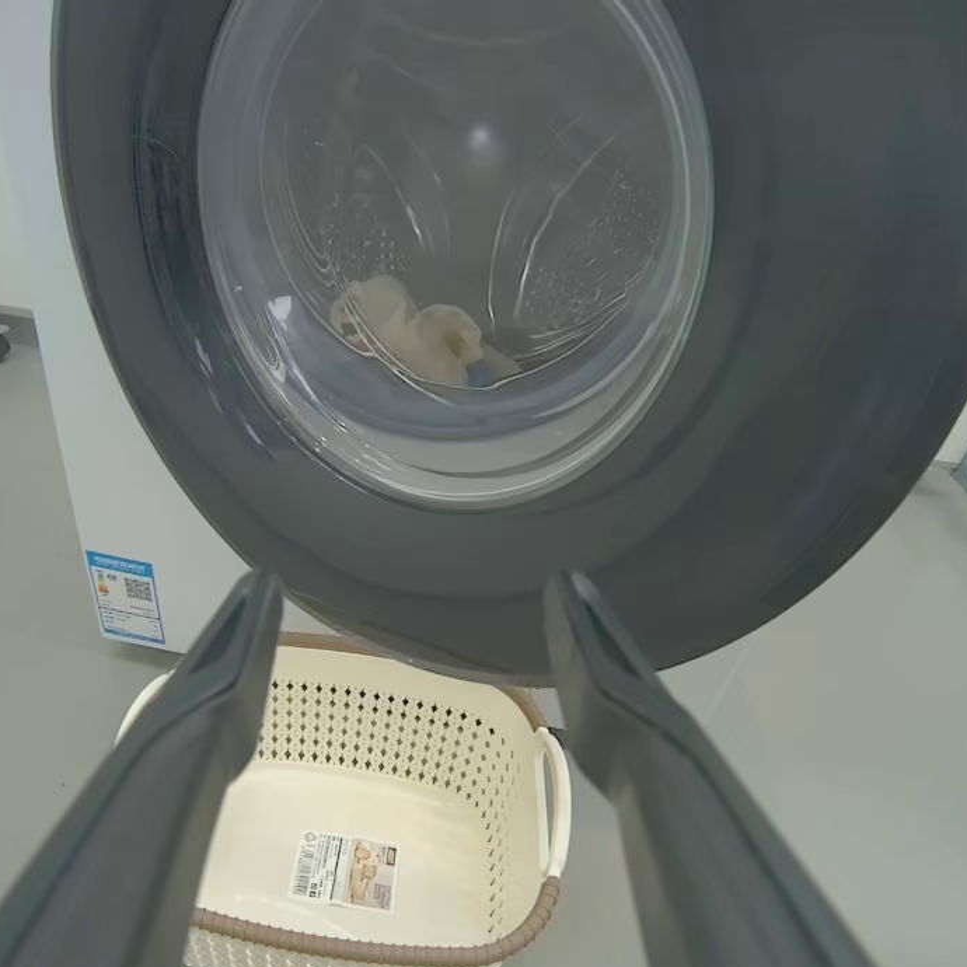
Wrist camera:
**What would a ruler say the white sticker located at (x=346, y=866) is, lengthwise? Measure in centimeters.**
I'd put the white sticker located at (x=346, y=866) at 7.9 centimeters.

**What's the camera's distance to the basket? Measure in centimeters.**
The depth is 60.3 centimeters.

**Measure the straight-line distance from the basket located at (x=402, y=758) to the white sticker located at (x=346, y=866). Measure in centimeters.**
~9.7 centimeters

